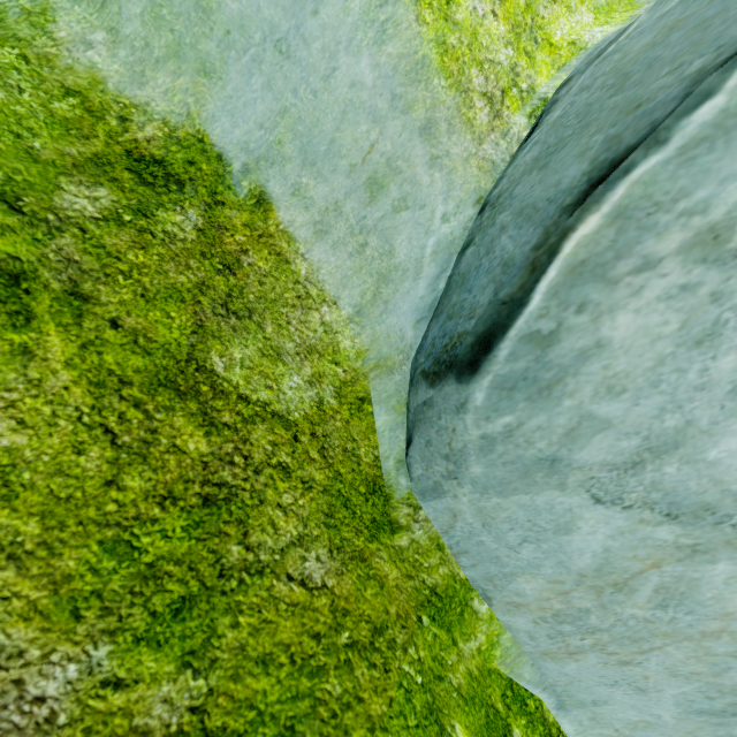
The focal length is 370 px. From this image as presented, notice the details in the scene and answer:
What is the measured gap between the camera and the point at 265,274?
103cm

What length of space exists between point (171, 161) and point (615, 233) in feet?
3.39

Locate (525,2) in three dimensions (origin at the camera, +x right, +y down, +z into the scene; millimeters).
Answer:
(494, -1150, 1159)

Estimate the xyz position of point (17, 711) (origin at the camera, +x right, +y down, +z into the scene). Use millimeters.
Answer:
(-526, 514, 553)

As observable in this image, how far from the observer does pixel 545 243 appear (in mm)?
740

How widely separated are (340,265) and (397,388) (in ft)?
1.37

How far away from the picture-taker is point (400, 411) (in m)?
1.11

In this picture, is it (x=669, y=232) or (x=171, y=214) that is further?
(x=171, y=214)

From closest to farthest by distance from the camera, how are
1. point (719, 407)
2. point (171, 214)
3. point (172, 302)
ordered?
point (719, 407)
point (172, 302)
point (171, 214)

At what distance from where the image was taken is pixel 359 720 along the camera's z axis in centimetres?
75

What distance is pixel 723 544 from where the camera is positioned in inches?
29.7

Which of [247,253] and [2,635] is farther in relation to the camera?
[247,253]

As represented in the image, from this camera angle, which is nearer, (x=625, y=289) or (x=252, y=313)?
(x=625, y=289)

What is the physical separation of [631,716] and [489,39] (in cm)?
190

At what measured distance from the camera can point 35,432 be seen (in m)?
0.66

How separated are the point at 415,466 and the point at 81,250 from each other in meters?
0.95

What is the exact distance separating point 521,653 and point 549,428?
0.70 metres

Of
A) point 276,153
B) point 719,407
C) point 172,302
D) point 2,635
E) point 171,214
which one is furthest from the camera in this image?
point 276,153

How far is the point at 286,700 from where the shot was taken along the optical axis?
2.32 ft

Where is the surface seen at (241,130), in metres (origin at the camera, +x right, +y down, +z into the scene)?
(-0.35, -0.65, 1.01)

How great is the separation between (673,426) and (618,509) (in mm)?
211

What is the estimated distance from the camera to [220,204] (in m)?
1.00

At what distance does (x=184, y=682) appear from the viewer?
2.14 feet
